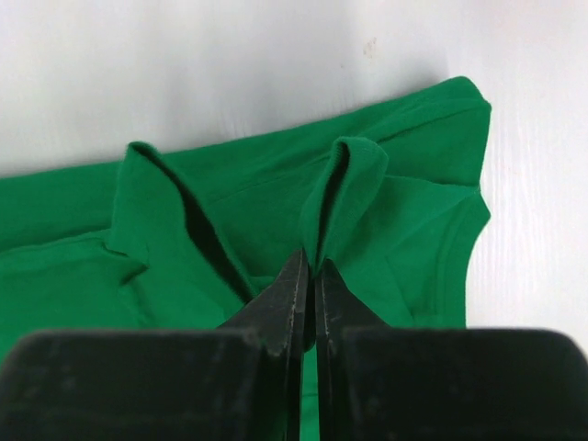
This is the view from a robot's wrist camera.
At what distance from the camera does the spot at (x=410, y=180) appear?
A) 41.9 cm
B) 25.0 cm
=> B
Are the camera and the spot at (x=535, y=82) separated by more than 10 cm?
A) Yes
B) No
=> A
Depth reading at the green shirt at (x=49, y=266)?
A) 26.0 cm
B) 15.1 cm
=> A
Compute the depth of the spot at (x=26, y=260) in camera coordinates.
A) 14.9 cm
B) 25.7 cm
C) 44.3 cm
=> B
